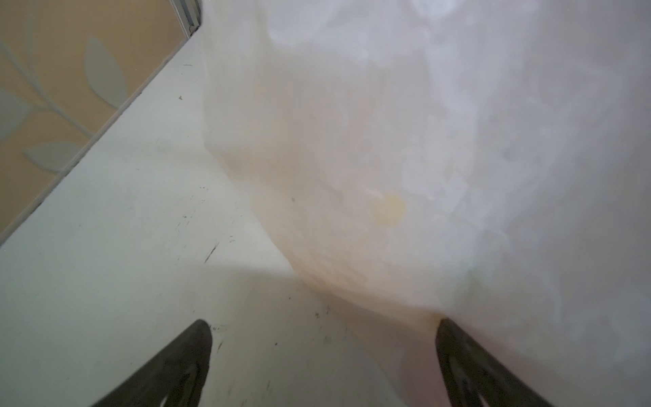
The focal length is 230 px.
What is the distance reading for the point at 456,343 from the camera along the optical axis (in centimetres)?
8.0

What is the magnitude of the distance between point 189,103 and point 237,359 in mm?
229

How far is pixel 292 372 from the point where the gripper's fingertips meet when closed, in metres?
0.05

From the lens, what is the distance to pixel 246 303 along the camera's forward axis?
0.14 m

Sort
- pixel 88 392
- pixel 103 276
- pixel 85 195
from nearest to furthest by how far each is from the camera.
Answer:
1. pixel 88 392
2. pixel 103 276
3. pixel 85 195

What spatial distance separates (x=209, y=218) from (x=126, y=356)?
0.09 meters

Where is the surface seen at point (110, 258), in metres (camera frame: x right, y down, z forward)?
(-0.145, 0.035, 0.153)

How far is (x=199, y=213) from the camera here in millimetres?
170

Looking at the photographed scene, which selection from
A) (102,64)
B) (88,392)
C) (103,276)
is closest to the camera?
(88,392)

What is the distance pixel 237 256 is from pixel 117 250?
8.4 cm

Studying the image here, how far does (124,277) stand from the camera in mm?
147

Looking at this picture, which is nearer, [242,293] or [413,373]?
[413,373]

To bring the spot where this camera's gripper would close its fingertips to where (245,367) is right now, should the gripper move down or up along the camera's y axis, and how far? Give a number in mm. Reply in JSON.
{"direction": "down", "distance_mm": 33}

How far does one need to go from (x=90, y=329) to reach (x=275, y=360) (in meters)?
0.11

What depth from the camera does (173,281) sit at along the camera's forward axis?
0.478 ft

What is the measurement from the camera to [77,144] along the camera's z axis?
0.25m

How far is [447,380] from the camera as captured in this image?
0.09 m

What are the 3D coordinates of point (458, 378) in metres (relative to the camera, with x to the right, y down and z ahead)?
(0.048, 0.058, 0.081)

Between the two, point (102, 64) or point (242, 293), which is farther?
point (102, 64)

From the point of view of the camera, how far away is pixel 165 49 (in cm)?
34.7

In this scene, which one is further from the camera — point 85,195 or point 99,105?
point 99,105

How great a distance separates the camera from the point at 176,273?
0.15 m

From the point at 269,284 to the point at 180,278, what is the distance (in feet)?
0.19

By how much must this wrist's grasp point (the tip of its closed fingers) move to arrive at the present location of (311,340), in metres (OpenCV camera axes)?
(-0.007, 0.022, 0.035)

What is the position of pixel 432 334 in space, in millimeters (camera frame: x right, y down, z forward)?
(62, 70, 129)

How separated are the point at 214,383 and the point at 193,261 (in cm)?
6.8

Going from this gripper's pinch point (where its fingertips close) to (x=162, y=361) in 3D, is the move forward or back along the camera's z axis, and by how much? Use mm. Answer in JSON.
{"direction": "back", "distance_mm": 24}
